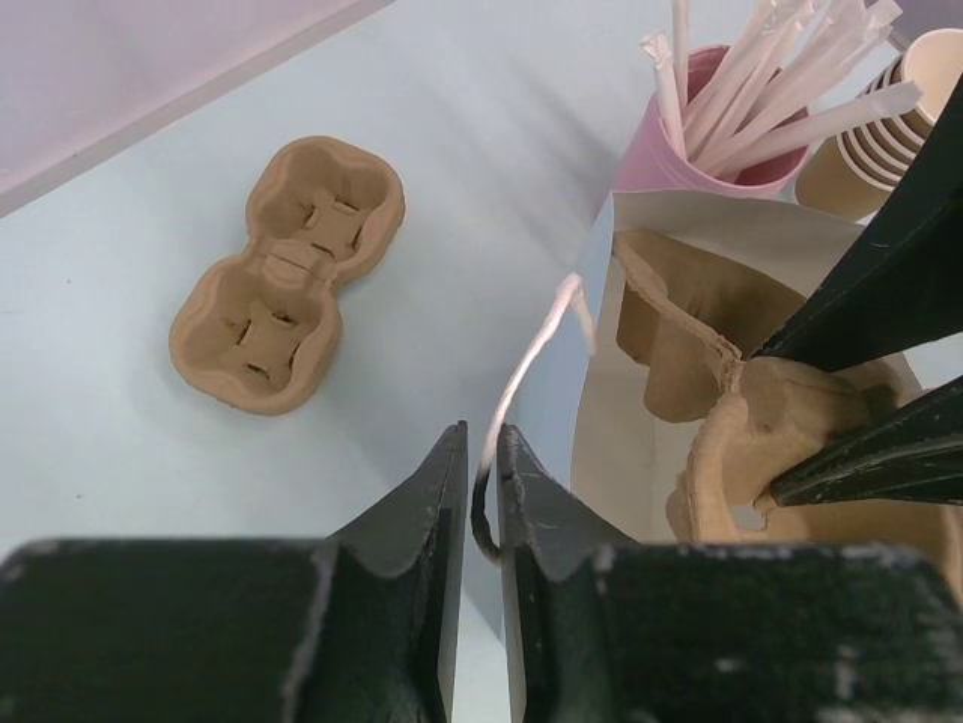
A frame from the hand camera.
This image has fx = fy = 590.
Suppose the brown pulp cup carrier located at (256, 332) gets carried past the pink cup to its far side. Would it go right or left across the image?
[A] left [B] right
[B]
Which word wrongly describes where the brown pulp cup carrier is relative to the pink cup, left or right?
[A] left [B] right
[B]
